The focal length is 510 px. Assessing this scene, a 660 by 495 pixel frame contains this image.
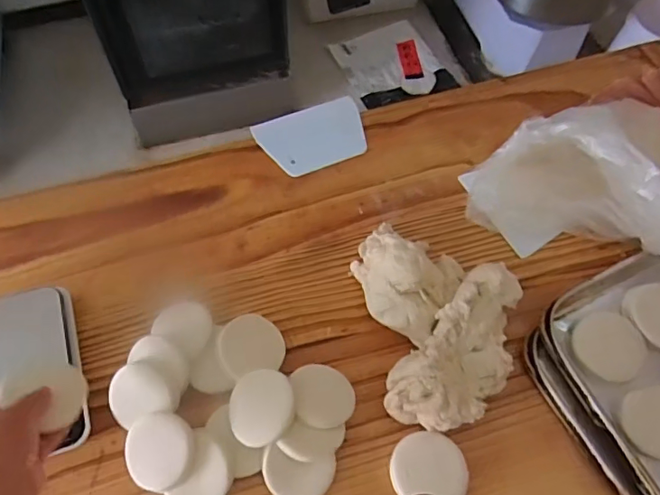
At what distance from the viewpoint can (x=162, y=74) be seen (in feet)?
4.013

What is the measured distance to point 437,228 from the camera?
24.65 inches

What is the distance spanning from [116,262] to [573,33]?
4.102 ft

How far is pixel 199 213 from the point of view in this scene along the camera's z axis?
2.049 feet

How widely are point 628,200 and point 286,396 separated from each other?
39.2 centimetres

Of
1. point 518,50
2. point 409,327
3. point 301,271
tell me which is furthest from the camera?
point 518,50

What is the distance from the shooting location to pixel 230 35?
1221 millimetres

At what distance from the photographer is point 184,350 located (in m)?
0.504

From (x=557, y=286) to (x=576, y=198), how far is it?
0.117 m

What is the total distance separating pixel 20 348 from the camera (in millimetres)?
485

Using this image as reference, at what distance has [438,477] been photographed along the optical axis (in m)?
0.484

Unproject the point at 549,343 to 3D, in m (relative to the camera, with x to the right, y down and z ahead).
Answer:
(0.223, 0.098, 0.541)

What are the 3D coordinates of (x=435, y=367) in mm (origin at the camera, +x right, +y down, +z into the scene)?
(95, 109, 474)

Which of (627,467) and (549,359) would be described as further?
(549,359)

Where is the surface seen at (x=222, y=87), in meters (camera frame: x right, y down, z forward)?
(-0.287, -0.427, 1.345)

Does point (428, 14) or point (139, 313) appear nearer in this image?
point (139, 313)

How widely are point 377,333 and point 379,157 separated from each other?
238mm

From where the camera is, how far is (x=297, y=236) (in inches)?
24.05

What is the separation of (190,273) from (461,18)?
1.237m

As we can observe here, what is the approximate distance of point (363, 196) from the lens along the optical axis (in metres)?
0.642

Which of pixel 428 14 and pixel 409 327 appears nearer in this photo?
pixel 409 327

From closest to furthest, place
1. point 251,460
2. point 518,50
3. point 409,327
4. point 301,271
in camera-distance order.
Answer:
point 251,460, point 409,327, point 301,271, point 518,50

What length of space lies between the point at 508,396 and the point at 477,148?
1.022ft
